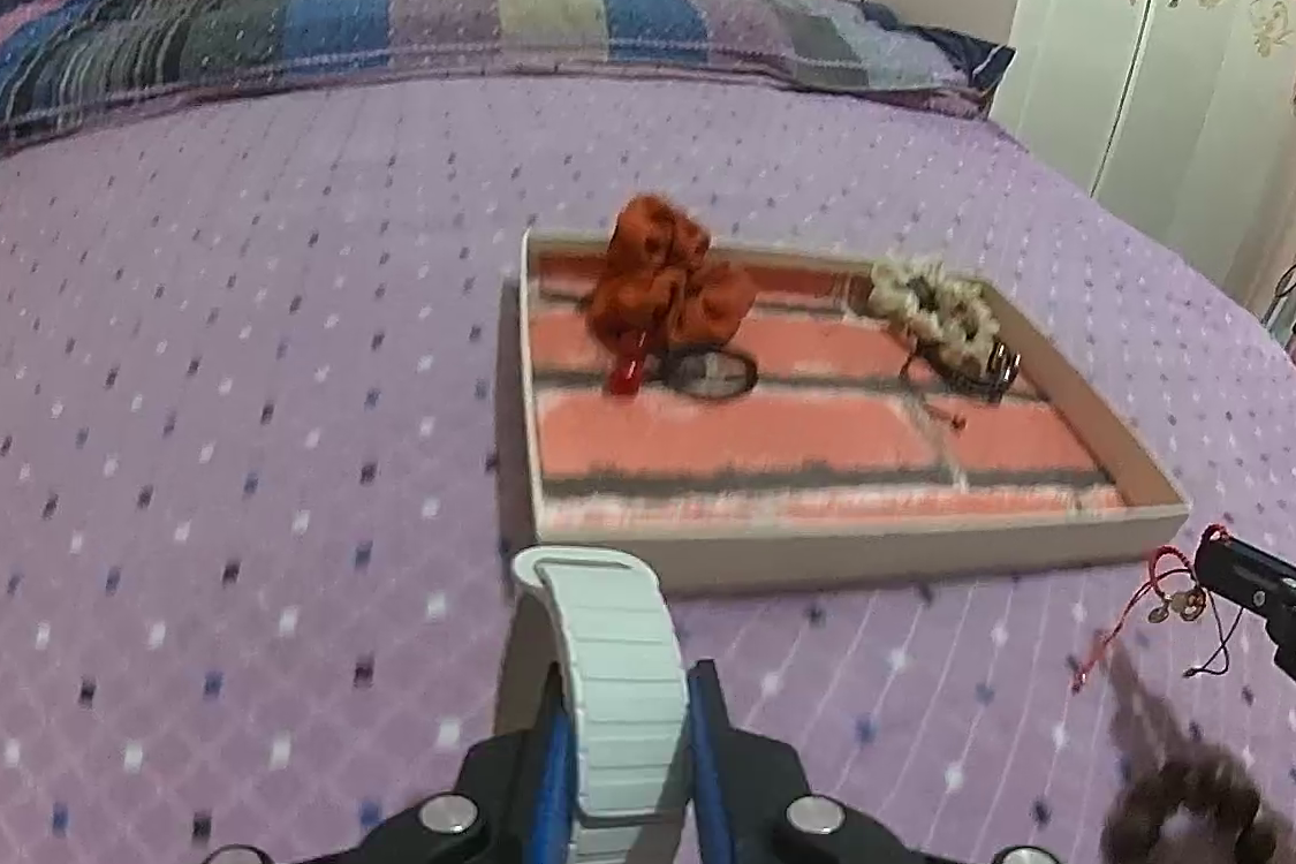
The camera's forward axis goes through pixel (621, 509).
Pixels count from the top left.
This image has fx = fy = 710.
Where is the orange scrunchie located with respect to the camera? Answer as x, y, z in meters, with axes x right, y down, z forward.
(0.017, -0.105, 0.349)
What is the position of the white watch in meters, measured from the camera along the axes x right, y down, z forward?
(-0.006, 0.019, 0.112)
